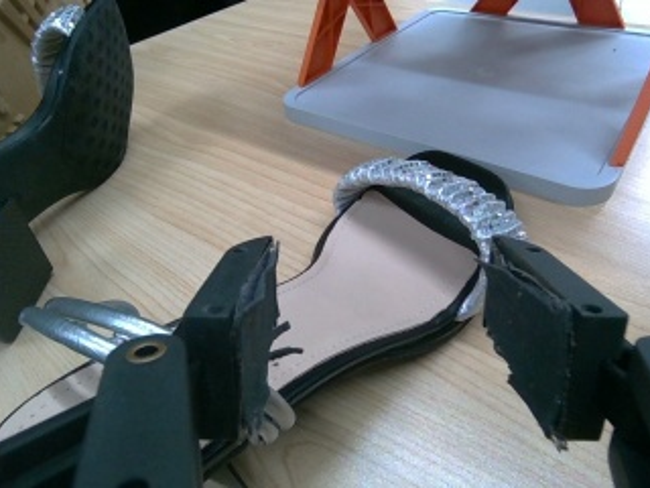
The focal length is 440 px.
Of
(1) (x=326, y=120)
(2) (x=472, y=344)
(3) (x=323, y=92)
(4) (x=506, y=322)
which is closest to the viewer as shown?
(4) (x=506, y=322)

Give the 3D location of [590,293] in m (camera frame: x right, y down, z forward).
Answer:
(0.046, 0.009, 0.074)

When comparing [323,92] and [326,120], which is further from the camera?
[323,92]

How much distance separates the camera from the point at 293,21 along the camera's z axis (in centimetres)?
51.8

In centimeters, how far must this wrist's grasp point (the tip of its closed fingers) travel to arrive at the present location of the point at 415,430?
8.1

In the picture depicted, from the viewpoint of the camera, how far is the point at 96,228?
272mm

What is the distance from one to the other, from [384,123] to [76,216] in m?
0.211

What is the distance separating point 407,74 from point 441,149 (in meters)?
0.121

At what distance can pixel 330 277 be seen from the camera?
19.3cm

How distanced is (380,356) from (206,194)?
0.560 feet

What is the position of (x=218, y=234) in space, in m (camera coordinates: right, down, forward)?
(-0.060, -0.005, 0.255)

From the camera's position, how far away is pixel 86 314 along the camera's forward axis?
101 millimetres

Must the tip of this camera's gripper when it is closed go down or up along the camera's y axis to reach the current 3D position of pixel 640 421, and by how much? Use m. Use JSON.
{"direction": "down", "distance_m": 0.020}

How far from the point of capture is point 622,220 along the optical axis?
0.736 feet

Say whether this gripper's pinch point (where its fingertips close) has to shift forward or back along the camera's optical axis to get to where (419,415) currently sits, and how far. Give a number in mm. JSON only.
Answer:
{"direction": "forward", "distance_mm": 53}

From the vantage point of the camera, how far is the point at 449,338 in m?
0.185

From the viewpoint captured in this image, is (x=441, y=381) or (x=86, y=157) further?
(x=86, y=157)

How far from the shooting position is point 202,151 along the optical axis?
32.5 cm

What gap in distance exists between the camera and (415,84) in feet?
1.140

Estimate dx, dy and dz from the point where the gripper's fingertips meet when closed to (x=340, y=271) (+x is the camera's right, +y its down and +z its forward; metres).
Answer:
(-0.007, 0.006, 0.085)

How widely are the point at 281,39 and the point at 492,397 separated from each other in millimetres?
437

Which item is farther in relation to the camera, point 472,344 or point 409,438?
point 472,344

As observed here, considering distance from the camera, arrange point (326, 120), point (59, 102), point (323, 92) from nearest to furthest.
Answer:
point (59, 102), point (326, 120), point (323, 92)

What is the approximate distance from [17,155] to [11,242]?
63mm

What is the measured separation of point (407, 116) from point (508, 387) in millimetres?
205

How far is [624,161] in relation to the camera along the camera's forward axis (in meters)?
0.238

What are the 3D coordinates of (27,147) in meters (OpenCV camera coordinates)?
(-0.163, -0.053, 0.248)
